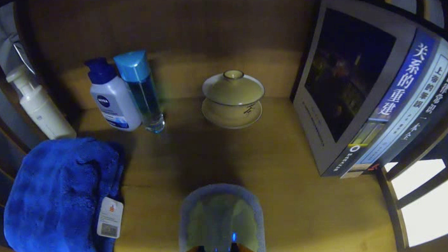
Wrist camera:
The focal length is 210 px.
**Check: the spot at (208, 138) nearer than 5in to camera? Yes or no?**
no

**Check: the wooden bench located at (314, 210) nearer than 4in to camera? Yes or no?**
no

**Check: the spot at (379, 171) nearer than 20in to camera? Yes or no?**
yes

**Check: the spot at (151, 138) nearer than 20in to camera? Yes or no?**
yes

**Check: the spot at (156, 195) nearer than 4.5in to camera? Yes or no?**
no

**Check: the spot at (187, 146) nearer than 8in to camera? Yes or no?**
no

